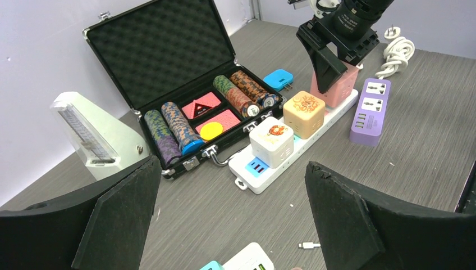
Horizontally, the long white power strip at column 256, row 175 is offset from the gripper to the right.
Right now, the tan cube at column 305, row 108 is 0.30 m from the gripper tips.
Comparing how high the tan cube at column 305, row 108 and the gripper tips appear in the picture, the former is higher.
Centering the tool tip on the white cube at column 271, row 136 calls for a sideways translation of 0.06 m right.
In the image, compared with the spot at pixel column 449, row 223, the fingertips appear higher.
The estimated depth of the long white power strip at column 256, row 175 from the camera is 0.42 m.
